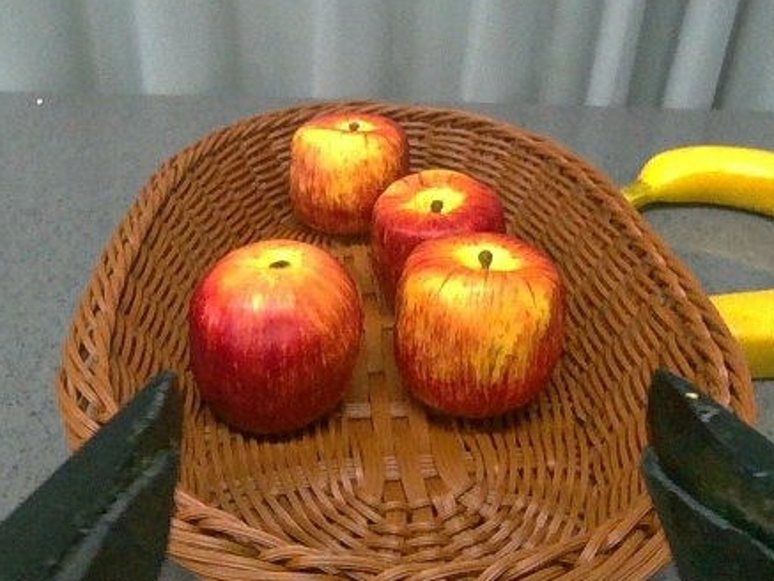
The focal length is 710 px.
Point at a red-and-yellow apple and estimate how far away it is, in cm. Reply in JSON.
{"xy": [277, 307], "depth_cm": 25.7}
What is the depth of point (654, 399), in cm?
9.4
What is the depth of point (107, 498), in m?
0.074
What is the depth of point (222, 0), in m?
0.666
